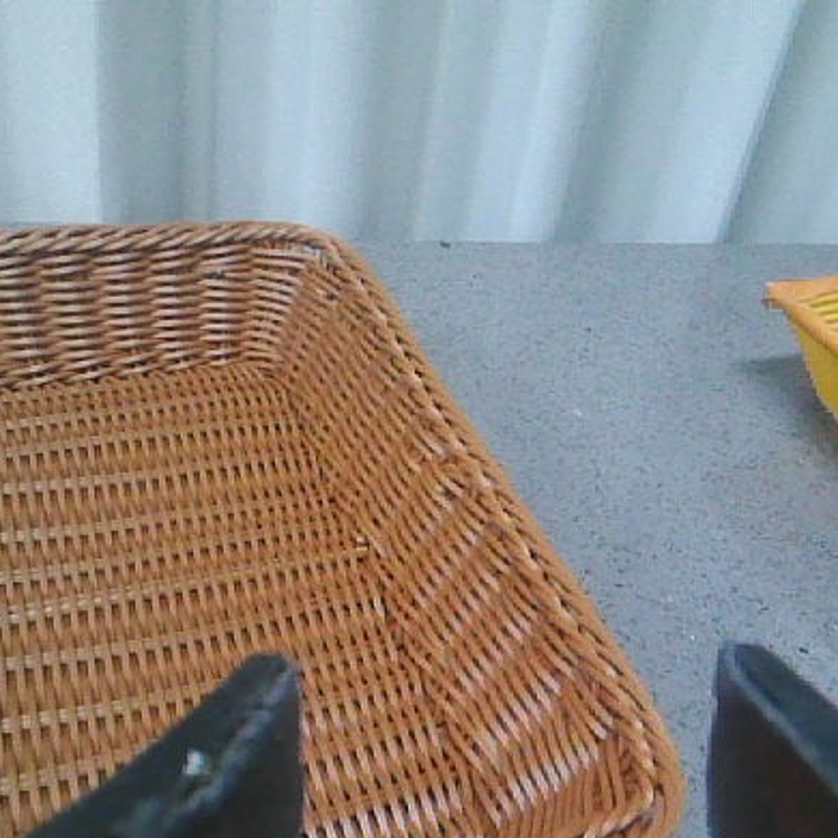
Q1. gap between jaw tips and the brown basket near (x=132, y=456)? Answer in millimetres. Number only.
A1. 330

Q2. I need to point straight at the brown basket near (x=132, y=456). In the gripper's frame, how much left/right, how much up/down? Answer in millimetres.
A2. 139 to the left; 66 down

